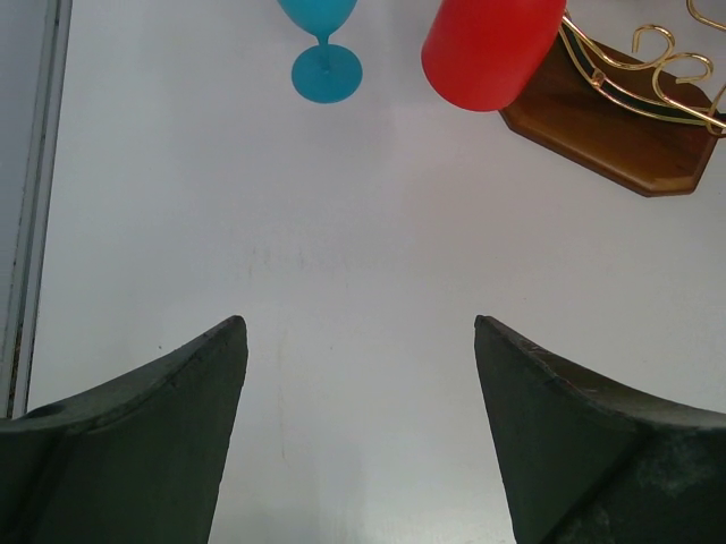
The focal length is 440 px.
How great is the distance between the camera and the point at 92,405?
0.077 m

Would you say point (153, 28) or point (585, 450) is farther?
point (153, 28)

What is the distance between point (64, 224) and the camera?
422mm

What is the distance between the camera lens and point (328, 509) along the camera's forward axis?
351mm

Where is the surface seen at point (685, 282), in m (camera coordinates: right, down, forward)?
(0.288, 0.009, 0.393)

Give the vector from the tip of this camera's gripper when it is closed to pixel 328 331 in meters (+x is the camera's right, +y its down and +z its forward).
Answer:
(-0.031, 0.033, 0.240)

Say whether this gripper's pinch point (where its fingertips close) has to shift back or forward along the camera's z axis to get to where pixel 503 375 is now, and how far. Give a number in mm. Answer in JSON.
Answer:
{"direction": "back", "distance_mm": 30}

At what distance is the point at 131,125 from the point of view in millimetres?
449

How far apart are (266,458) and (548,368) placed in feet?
1.055

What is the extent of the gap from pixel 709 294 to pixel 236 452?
435mm

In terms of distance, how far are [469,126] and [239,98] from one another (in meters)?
0.237

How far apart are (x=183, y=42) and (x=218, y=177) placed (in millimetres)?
172

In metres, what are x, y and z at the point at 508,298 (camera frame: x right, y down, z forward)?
(0.127, 0.023, 0.393)

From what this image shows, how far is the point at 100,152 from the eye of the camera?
0.442 m

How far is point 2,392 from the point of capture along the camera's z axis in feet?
1.298

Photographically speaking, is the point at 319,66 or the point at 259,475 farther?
the point at 319,66

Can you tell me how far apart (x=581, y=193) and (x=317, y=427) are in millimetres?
325

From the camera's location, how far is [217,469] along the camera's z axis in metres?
0.119

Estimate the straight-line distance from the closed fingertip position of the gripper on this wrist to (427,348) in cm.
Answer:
24.5

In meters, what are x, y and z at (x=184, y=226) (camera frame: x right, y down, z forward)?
(-0.173, -0.044, 0.418)

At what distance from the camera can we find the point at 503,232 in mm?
410

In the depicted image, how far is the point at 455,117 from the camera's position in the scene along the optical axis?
1.455ft

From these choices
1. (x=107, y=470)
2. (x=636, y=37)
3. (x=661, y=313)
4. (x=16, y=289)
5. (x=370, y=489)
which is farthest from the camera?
(x=636, y=37)

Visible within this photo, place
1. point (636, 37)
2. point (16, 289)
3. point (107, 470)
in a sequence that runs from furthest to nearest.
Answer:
point (636, 37), point (16, 289), point (107, 470)

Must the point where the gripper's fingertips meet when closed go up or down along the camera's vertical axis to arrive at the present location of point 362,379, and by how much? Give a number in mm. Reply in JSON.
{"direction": "down", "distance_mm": 72}

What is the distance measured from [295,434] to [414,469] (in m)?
0.102

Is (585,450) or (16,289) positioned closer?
(585,450)
